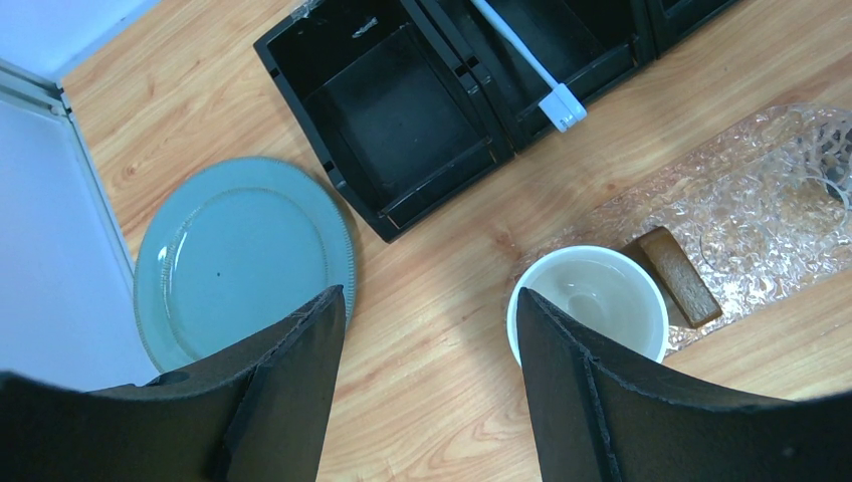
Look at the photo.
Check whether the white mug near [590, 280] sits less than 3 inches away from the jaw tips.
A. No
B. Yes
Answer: A. No
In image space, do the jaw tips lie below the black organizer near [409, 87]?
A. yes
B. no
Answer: A. yes
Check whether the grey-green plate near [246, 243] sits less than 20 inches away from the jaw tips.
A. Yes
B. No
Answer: A. Yes
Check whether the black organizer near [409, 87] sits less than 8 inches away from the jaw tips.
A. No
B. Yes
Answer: A. No
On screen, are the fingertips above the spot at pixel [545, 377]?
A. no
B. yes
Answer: B. yes
